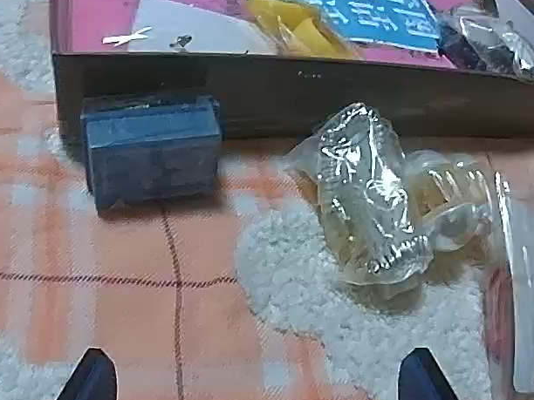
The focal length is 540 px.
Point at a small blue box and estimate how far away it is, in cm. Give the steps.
Pixel: (155, 158)
Endpoints: (81, 158), (222, 143)
Size in pixels = sqrt((222 - 81)^2 + (158 - 143)^2) = 142 px
Real size: about 4.3 cm
Distance from the camera = focal length * real size / size in pixels = 540 * 4.3 / 142 = 16.4 cm
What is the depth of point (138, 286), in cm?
15.9
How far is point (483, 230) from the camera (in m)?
0.179
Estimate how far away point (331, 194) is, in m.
0.183
